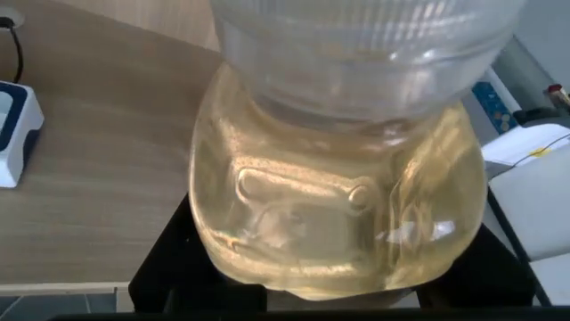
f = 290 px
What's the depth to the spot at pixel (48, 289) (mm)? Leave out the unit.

301

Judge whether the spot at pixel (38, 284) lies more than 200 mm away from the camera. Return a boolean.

True

